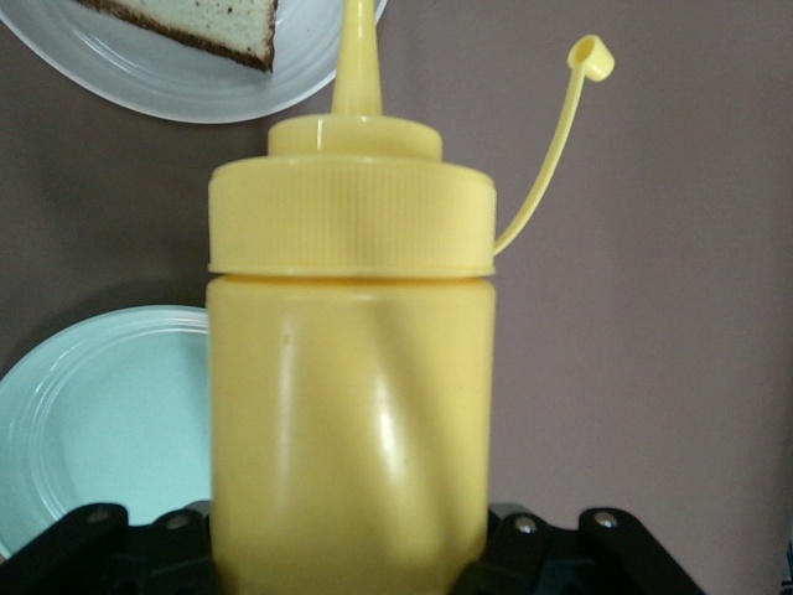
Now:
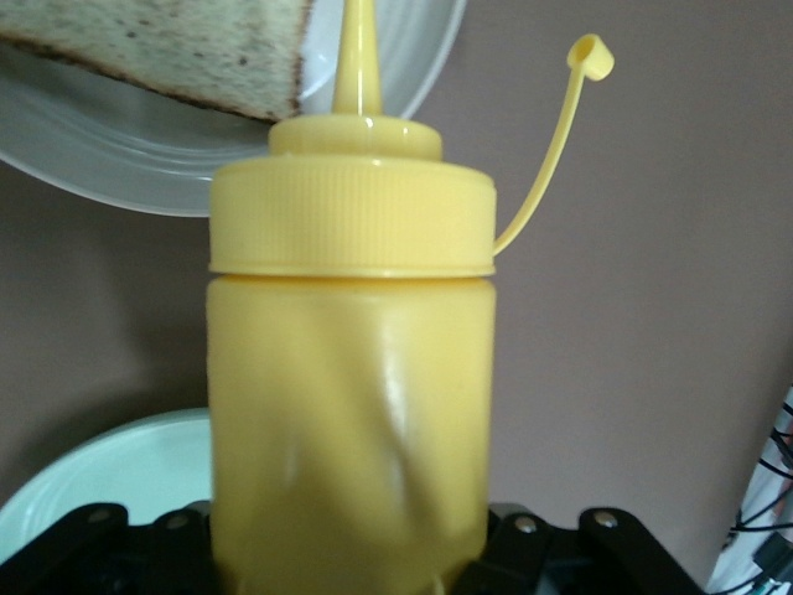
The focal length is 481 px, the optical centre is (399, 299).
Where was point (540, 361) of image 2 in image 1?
[512, 316]
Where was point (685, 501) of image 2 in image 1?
[714, 525]
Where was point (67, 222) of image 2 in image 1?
[95, 136]
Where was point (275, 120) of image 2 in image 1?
[254, 59]
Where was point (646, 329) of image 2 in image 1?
[623, 295]
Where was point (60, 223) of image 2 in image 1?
[89, 137]
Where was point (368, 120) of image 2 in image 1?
moved
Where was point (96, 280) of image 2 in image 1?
[111, 187]
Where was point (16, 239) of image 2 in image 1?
[56, 147]
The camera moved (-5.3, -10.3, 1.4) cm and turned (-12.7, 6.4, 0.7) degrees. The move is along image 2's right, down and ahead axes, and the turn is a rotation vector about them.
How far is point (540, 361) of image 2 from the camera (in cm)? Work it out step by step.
Same point in image 1: (512, 316)
Lens distortion: small
With the camera's turn undone = (512, 316) rotated by (12.7, -6.4, -0.7) degrees = (457, 208)
Disparity in y = 208 − 361 = -153 px
Pixels from centre = 208 − 299 = -91 px
Depth = (focal length × move down − pixels from centre × move ahead) ÷ disparity = (481 × (-10.3) − (-91) × 1.4) ÷ (-153) = (-4954.3 − (-127.4)) ÷ (-153) = -4826.9 ÷ (-153) = 31.5 cm
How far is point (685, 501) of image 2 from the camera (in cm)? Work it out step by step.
Same point in image 1: (714, 525)
Lens distortion: small
With the camera's turn undone = (714, 525) rotated by (12.7, -6.4, -0.7) degrees = (625, 393)
Disparity in y = 393 − 501 = -108 px
Pixels from centre = 393 − 299 = 94 px
Depth = (focal length × move down − pixels from centre × move ahead) ÷ disparity = (481 × (-10.3) − 94 × 1.4) ÷ (-108) = (-4954.3 − 131.6) ÷ (-108) = -5085.9 ÷ (-108) = 47.1 cm
